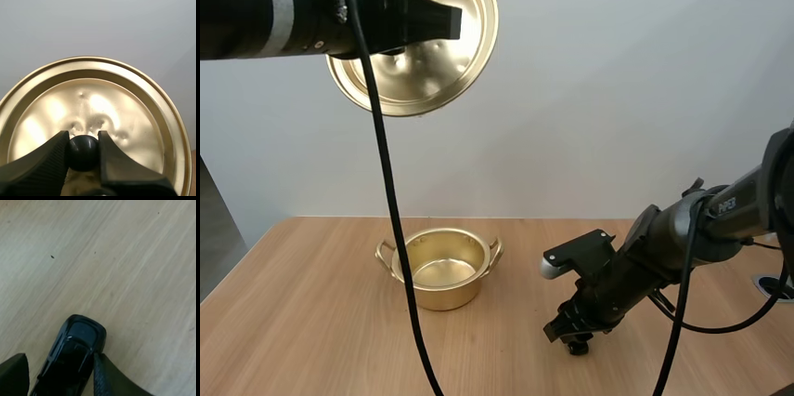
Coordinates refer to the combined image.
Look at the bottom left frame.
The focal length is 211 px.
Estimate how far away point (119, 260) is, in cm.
14.3
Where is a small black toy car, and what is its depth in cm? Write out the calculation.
Position in the image: (66, 370)
Endpoints: (46, 361), (87, 381)
Span in pixels = √((87 - 46)² + (381 - 361)²) = 46 px
Actual span ≈ 2.7 cm
Depth = focal length × actual span / span in pixels = 211 × 2.7 / 46 = 12.4 cm
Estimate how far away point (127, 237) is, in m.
0.145
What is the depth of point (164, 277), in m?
0.141
